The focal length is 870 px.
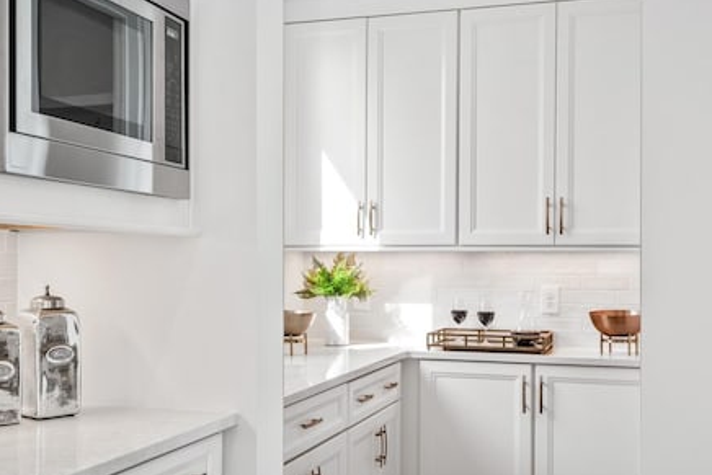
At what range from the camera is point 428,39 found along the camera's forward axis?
12.4ft

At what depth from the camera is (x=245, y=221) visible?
6.71 feet

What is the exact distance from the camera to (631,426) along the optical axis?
3362 mm

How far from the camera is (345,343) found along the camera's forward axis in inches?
156

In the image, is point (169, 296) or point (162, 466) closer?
point (162, 466)

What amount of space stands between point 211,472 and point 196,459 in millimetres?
85

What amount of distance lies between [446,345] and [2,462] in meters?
2.42

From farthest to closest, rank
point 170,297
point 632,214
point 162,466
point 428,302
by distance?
point 428,302
point 632,214
point 170,297
point 162,466

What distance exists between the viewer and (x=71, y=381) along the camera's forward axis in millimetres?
1952

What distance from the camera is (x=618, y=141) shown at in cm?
348

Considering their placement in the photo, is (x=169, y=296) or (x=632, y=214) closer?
(x=169, y=296)

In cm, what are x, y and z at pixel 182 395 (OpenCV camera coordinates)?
(-42, 38, 207)

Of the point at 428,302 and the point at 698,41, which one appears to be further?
the point at 428,302

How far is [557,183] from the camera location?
3561 mm

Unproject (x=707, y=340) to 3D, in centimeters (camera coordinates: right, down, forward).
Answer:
(87, 26, 214)

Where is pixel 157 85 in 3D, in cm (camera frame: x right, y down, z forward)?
(-44, -34, 196)

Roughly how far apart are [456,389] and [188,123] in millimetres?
1939

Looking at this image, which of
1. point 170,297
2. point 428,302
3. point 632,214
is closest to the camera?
point 170,297

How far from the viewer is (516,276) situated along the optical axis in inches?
158

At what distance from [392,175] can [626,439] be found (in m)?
1.46

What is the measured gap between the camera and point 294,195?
396cm

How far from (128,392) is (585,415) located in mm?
1983

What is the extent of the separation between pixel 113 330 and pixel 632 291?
2.49 m
